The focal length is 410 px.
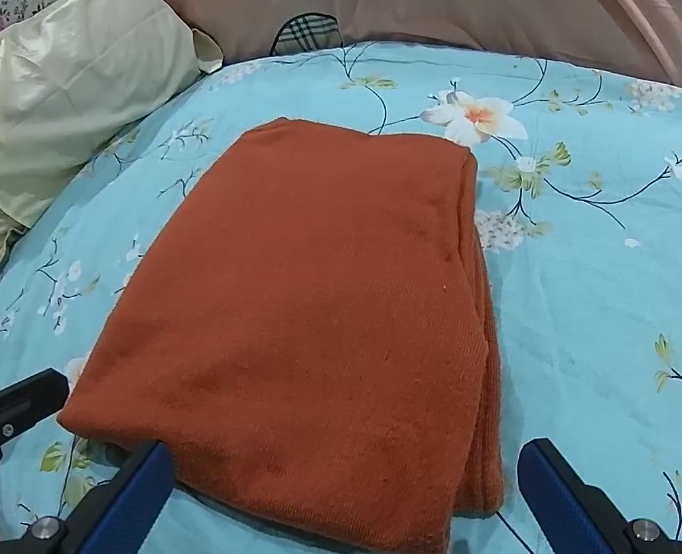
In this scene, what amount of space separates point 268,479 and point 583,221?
10.82 inches

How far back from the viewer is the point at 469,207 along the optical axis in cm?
25.3

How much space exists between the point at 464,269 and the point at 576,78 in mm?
346

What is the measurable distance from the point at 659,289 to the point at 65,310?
470mm

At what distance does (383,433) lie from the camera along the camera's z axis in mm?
163

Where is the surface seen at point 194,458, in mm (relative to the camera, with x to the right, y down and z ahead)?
(-69, 83, 169)

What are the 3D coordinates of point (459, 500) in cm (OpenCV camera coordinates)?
(5.0, 9.2, 14.6)

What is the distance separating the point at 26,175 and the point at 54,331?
0.298 m

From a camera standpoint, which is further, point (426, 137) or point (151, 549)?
point (426, 137)

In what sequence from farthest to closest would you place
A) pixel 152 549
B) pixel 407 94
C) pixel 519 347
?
pixel 407 94
pixel 519 347
pixel 152 549

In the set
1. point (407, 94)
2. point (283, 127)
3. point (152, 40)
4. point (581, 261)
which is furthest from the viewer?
point (152, 40)

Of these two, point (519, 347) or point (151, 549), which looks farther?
point (519, 347)

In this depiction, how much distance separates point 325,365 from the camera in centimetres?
19.1

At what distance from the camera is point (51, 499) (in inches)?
7.15

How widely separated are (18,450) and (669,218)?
523 mm

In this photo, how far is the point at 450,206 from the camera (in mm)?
254

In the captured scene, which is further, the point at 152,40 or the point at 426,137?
the point at 152,40

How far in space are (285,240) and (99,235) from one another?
0.265 m

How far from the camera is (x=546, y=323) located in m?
0.215

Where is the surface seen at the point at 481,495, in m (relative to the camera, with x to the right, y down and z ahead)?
(0.059, 0.089, 0.143)

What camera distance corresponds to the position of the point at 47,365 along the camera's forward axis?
26.6 centimetres

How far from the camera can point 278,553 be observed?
0.152 metres

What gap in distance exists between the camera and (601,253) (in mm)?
242
